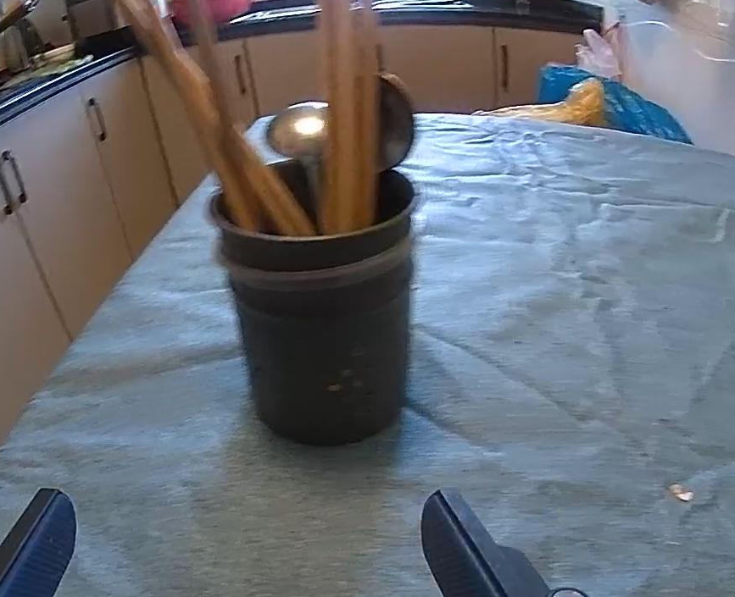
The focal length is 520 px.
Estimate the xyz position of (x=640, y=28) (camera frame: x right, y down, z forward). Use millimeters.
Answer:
(719, -675, 1047)

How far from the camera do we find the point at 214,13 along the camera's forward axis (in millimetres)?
1571

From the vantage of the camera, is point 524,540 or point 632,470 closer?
point 524,540

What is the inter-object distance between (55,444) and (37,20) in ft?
6.881

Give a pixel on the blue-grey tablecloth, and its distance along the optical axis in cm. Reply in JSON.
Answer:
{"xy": [637, 314], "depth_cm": 29.8}

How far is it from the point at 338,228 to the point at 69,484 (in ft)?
0.534

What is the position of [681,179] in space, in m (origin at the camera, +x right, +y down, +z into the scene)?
(0.353, -0.137, 0.491)

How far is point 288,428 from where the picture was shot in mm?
217

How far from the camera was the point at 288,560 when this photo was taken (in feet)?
0.566

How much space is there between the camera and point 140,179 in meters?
1.498

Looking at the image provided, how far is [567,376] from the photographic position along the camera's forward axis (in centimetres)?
25.4

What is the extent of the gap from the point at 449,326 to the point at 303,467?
119 mm

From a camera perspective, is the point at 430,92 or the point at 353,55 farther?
the point at 430,92

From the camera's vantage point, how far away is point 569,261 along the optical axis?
344 millimetres

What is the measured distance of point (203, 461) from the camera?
0.686 ft

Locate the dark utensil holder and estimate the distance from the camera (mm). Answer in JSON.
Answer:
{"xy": [323, 331], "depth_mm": 185}

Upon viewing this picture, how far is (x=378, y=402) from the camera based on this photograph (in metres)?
0.215

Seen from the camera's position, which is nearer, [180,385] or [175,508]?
[175,508]

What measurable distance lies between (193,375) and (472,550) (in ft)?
0.645
